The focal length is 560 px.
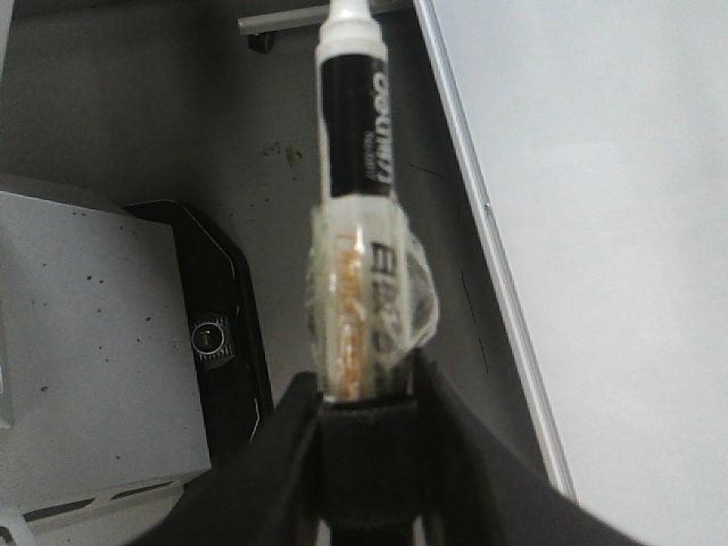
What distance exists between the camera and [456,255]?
1099 mm

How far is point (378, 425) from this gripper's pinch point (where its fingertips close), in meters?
0.027

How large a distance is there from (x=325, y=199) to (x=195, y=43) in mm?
1156

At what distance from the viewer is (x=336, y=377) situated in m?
0.105

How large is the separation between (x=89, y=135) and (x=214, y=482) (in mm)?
1150

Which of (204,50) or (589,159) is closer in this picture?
(589,159)

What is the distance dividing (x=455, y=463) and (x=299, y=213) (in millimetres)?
1028

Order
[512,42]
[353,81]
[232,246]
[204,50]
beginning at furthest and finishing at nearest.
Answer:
[204,50]
[232,246]
[512,42]
[353,81]

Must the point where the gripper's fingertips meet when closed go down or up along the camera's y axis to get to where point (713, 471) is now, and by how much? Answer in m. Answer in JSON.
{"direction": "down", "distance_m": 0.080}

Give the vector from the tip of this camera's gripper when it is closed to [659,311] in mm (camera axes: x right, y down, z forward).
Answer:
(165, -3, 201)

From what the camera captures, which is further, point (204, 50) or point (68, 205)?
point (204, 50)

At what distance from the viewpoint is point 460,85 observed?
1.391 feet

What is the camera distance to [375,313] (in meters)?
0.106

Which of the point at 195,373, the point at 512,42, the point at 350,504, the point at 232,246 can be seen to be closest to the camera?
the point at 350,504

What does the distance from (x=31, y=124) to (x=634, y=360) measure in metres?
1.126

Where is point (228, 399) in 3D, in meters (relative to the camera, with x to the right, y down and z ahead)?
(-0.209, 0.220, 0.887)

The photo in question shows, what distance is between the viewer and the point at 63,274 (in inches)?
23.24

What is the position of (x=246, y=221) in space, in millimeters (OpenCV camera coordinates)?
(-220, -75, 1078)

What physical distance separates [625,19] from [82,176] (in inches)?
39.30

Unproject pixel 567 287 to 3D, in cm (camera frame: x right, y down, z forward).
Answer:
(13.3, 1.8, 36.4)

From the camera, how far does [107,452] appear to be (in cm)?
59.2

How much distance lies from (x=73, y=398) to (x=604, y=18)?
1.840 feet

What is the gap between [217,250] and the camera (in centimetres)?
95.1

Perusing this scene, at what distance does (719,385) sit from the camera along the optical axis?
29.5 centimetres

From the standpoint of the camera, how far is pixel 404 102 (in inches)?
45.76

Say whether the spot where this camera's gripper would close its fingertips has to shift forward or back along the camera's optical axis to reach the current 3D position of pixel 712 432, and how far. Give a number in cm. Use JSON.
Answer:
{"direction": "forward", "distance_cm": 18.2}

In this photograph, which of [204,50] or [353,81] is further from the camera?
[204,50]
